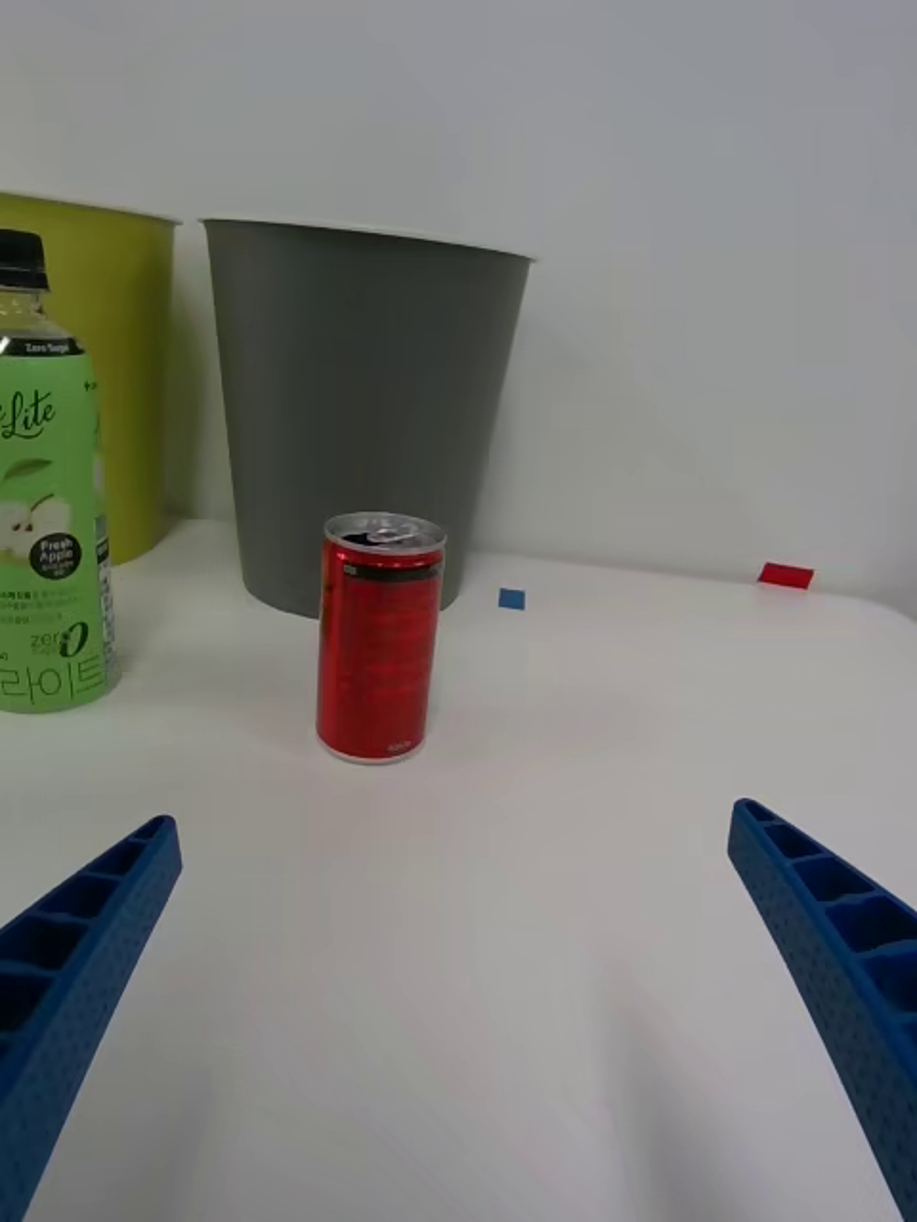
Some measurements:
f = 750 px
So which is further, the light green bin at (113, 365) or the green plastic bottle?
The light green bin
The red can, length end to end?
0.114 meters
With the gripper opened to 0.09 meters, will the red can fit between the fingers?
Yes
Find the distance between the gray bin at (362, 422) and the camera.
0.423 meters
